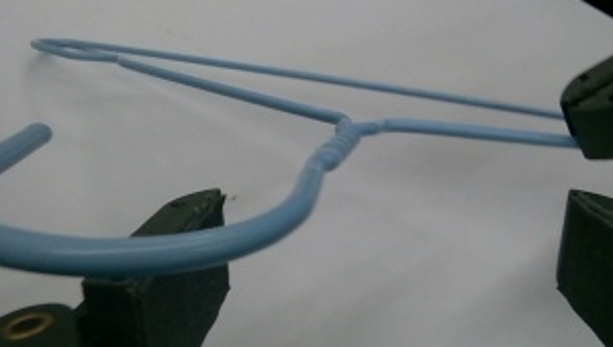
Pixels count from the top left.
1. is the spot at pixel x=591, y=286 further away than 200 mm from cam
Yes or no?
No
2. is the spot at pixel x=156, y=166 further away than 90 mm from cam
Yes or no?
Yes
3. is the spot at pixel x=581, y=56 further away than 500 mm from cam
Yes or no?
No
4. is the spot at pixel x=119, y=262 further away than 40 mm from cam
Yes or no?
Yes
